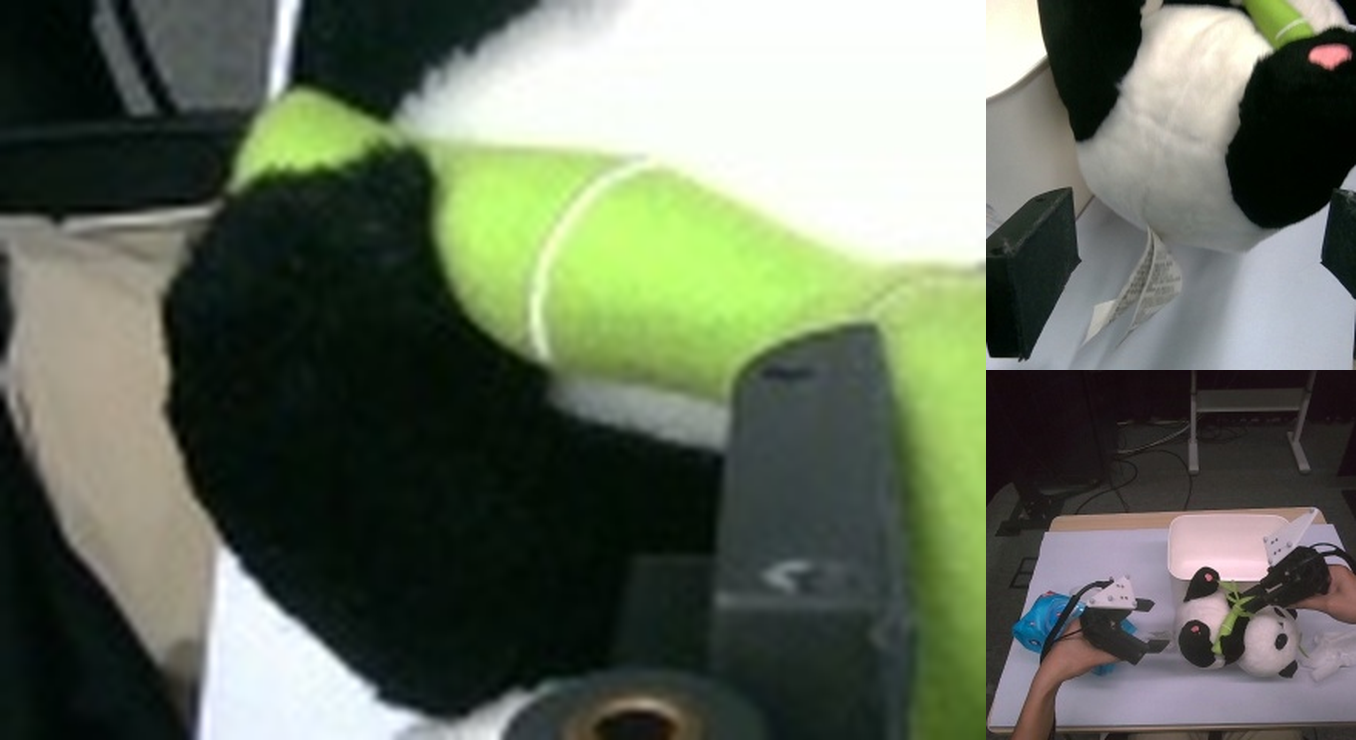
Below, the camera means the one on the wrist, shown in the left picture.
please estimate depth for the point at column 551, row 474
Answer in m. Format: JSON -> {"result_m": 0.143}
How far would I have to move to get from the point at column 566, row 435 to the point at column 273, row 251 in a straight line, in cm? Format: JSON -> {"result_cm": 2.8}
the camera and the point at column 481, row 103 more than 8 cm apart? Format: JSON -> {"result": true}
